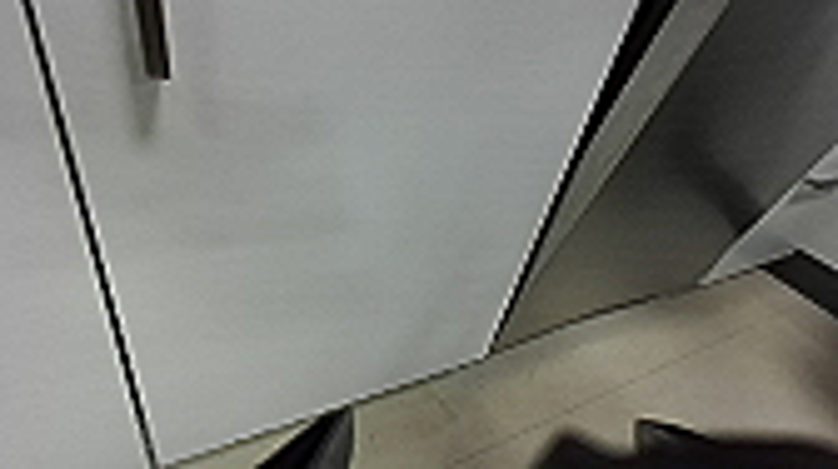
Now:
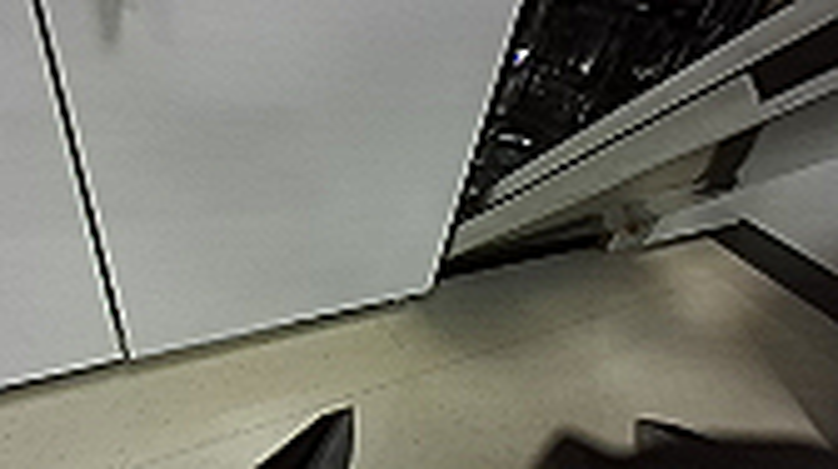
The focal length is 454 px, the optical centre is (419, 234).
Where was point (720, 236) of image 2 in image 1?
[777, 270]
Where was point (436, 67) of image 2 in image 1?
[520, 128]
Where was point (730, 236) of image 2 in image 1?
[786, 269]
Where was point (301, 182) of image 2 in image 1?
[359, 263]
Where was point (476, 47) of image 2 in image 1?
[567, 103]
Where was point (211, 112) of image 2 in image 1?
[262, 200]
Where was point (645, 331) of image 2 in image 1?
[715, 388]
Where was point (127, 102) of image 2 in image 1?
[162, 199]
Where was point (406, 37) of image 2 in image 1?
[491, 98]
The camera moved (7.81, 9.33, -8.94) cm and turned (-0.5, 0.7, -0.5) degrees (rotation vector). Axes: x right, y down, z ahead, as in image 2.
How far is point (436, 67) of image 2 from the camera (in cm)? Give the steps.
Match in image 1: (520, 128)
Lens distortion: small
With the camera's turn undone = (520, 128) rotated by (0.5, -0.7, 0.5) degrees = (515, 125)
Disparity in x = 515 − 436 = 79 px
Pixels from centre = 515 − 419 = 96 px
Depth = (focal length × move right − pixels from centre × move ahead) / disparity = (454 × 7.81 − 96 × (-8.94)) / 79 = (3545.74 − (-858.24)) / 79 = 4403.98 / 79 = 55.7 cm
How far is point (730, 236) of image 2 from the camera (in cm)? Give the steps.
Match in image 1: (786, 269)
Lens distortion: small
With the camera's turn undone = (786, 269) rotated by (0.5, -0.7, 0.5) degrees = (776, 268)
Disparity in x = 776 − 730 = 46 px
Pixels from centre = 776 − 419 = 357 px
Depth = (focal length × move right − pixels from centre × move ahead) / disparity = (454 × 7.81 − 357 × (-8.94)) / 46 = (3545.74 − (-3191.58)) / 46 = 6737.32 / 46 = 146.5 cm
